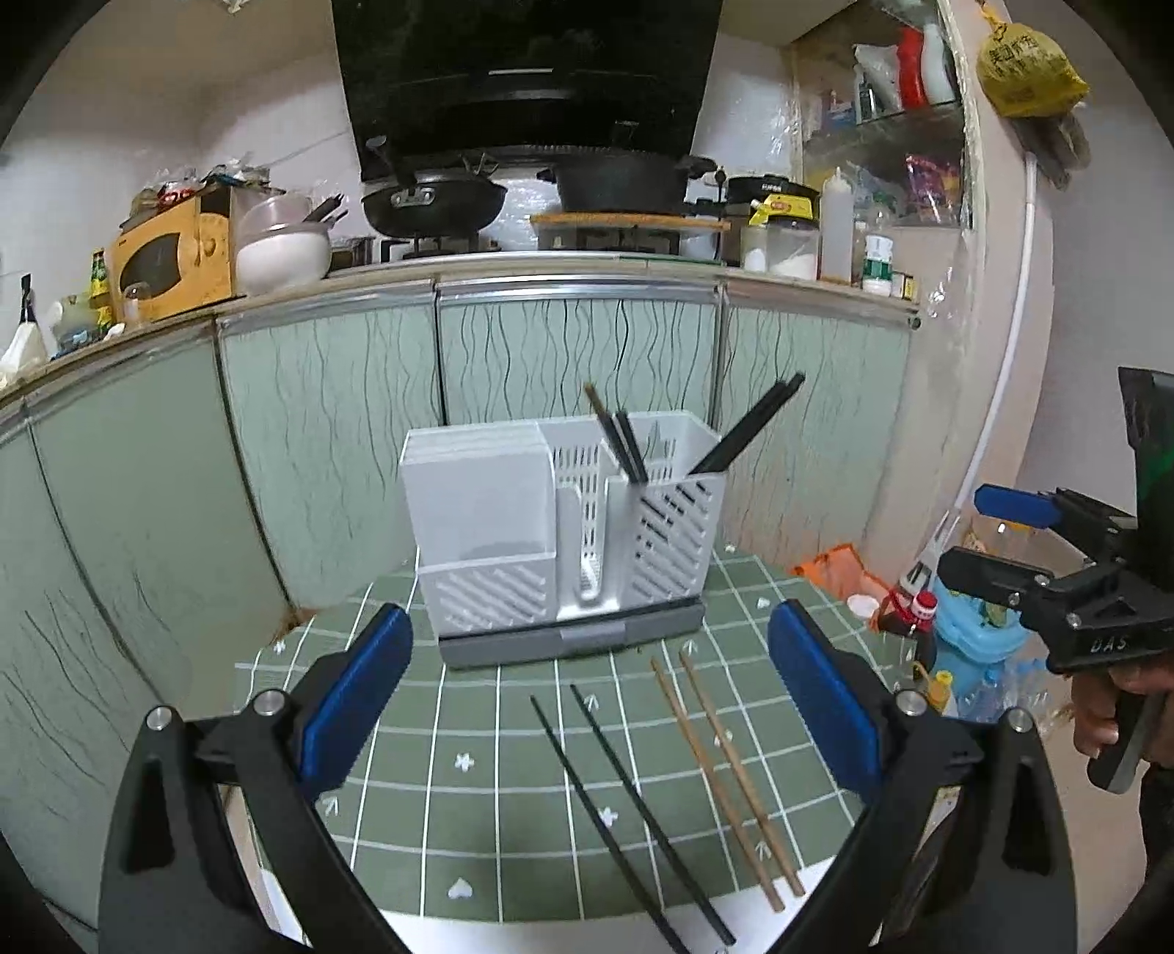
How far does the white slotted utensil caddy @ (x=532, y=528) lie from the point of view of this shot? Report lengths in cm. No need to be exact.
33
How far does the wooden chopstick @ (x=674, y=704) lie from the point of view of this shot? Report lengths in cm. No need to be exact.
32
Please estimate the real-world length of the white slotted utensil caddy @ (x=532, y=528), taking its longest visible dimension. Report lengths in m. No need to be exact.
0.24
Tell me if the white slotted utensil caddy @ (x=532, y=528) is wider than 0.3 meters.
no
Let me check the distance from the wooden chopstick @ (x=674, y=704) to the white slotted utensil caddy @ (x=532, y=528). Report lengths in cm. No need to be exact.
18
